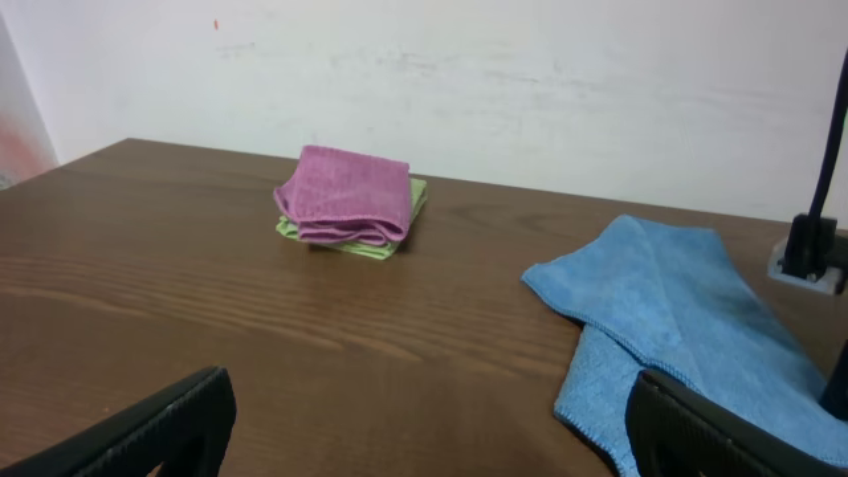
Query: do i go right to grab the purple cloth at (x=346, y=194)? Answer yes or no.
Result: No
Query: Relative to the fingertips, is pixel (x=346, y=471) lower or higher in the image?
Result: Lower
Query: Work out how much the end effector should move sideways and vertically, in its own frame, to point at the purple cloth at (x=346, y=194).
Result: Left by 8 cm, down by 8 cm
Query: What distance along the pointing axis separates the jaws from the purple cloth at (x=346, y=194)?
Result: About 33 cm
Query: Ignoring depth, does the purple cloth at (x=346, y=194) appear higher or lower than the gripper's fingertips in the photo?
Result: Higher
